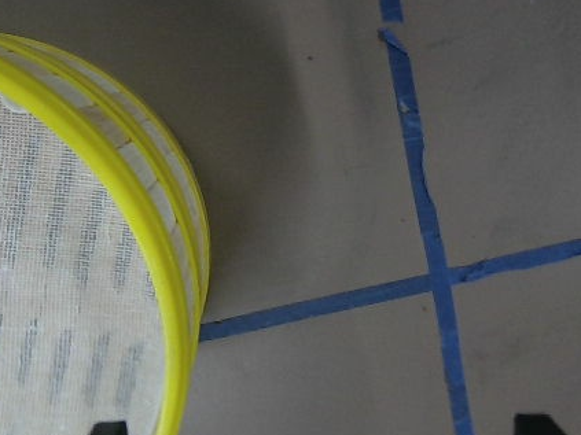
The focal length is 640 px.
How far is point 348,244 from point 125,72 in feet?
0.462

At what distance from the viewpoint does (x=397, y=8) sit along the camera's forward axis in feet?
1.005

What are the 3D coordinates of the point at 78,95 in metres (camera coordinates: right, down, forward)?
(-0.072, -0.042, 0.215)

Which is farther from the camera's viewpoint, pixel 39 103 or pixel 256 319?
pixel 256 319

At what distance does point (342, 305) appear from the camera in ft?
1.113

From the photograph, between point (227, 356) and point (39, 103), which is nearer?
point (39, 103)

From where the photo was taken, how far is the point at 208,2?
0.300 meters

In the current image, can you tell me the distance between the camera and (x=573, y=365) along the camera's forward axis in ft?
1.166

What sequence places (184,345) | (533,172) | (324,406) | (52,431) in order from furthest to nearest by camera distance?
(324,406) > (533,172) > (52,431) > (184,345)

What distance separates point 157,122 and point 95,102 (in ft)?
0.238

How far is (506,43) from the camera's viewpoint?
12.33 inches

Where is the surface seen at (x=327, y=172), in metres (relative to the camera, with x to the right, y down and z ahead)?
(0.019, -0.023, 0.322)

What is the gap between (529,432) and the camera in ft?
0.426

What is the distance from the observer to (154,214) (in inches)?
8.03

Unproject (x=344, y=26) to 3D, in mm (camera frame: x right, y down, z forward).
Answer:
(26, -92, 307)

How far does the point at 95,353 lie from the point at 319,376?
0.144 meters

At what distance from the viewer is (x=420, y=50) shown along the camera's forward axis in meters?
0.311

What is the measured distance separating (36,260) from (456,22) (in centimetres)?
21.9

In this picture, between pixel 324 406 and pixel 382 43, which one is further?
pixel 324 406

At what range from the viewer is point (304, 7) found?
0.303m

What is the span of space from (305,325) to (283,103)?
0.117 m

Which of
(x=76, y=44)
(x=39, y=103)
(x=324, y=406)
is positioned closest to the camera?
(x=39, y=103)

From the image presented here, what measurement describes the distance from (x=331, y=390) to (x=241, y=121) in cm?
15.3
